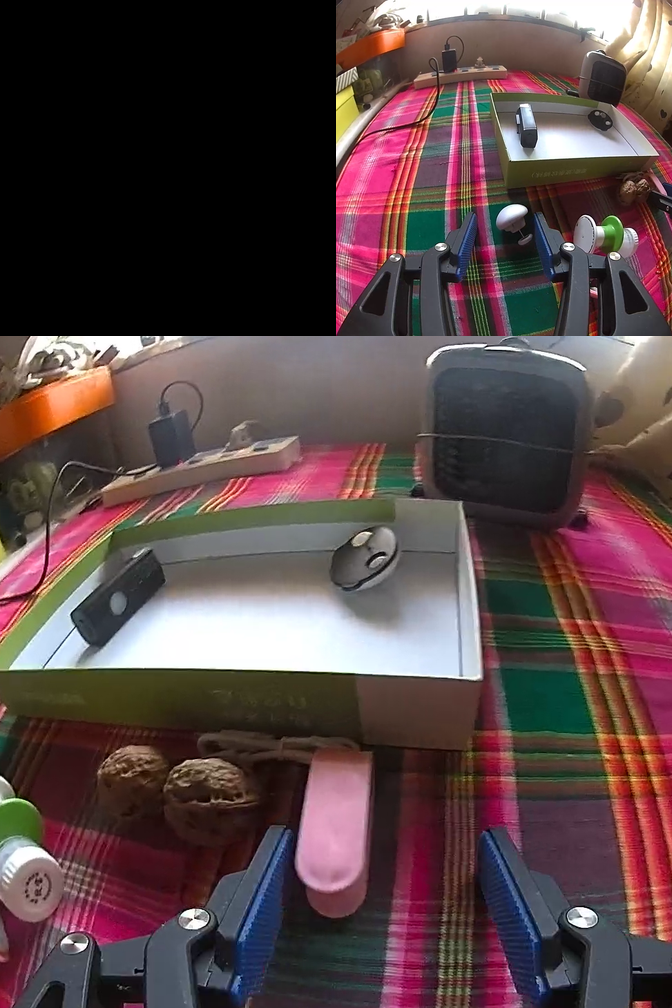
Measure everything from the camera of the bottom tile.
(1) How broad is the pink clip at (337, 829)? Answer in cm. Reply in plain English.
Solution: 1.9cm or so.
